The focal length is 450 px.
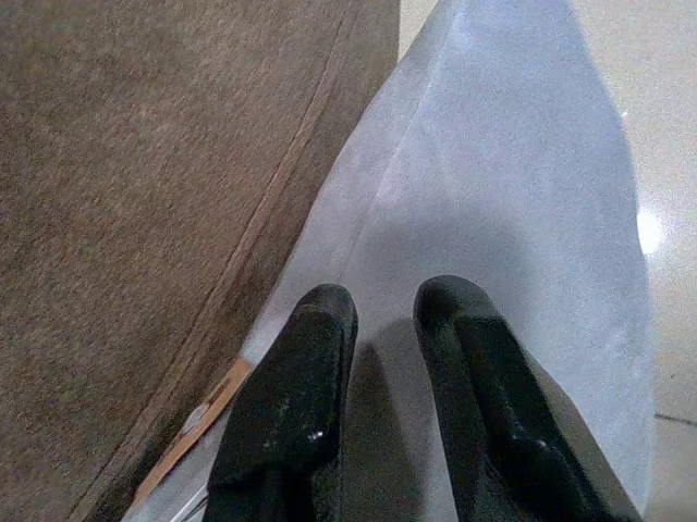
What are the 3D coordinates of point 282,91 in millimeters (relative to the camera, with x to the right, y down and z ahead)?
(-23, -59, 152)

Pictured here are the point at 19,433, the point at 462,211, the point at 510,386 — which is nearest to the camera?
the point at 510,386

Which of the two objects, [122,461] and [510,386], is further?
[122,461]

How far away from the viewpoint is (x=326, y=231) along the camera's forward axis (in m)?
0.142

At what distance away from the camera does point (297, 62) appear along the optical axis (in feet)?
0.512

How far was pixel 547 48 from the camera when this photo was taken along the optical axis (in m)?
0.167

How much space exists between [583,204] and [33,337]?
0.183 metres

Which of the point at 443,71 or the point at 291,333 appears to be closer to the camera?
the point at 291,333

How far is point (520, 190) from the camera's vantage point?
6.17 inches

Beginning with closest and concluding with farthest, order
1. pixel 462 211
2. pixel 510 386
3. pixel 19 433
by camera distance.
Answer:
pixel 510 386 < pixel 19 433 < pixel 462 211

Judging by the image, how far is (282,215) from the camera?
0.486ft

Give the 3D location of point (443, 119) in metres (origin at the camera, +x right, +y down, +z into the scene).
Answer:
(0.031, -0.048, 0.147)

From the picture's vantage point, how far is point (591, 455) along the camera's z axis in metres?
0.060

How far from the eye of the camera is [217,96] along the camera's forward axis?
5.43 inches

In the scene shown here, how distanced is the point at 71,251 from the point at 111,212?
1.4cm

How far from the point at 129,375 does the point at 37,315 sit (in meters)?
0.029

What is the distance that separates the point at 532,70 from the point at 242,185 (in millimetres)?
113

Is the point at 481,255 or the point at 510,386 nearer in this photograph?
the point at 510,386

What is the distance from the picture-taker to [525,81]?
16.0cm

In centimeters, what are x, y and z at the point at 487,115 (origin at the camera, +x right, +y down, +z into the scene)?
(4.8, -5.1, 15.4)

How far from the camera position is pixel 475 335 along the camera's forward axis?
0.072 metres

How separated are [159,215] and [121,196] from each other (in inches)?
0.44

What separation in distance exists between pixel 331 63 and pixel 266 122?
0.040 meters
